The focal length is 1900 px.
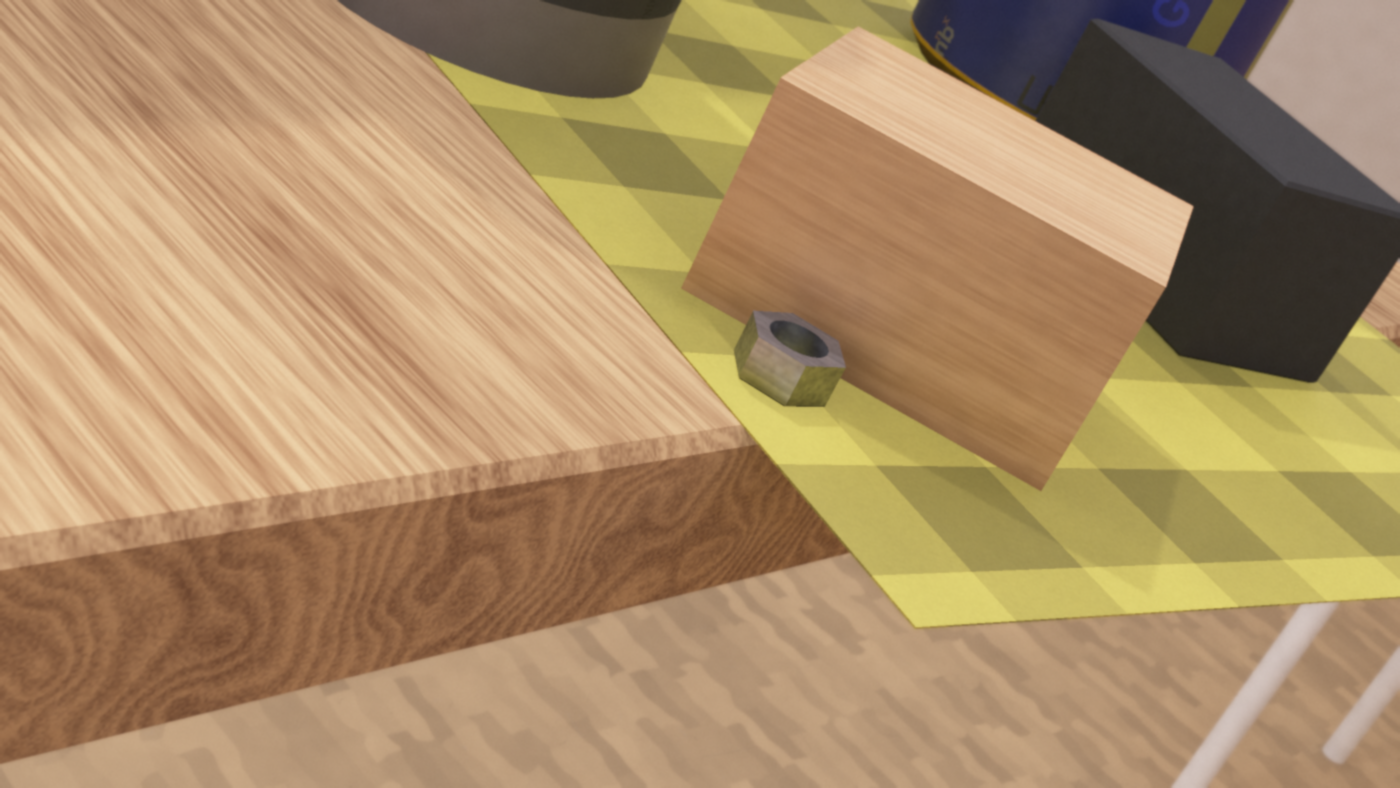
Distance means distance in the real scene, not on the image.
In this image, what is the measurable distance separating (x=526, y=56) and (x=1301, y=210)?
13.2 centimetres

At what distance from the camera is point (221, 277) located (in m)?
0.219

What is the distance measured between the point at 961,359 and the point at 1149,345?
0.273 feet

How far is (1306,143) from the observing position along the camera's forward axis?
347mm

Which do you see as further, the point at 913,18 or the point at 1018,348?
the point at 913,18

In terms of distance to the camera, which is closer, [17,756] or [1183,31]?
[17,756]

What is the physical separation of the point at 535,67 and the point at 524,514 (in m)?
0.113

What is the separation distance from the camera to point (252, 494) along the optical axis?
0.187 metres

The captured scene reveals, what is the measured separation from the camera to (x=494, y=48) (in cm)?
30.5

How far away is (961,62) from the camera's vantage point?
41.2cm

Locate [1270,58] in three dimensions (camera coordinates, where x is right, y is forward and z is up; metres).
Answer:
(1.211, 4.028, 0.712)

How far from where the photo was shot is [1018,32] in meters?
0.403

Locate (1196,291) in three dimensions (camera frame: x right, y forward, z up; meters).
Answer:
(0.086, 0.330, 0.018)

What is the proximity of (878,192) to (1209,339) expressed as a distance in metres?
0.102

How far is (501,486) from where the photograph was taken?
211 millimetres

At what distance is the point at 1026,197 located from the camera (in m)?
0.255
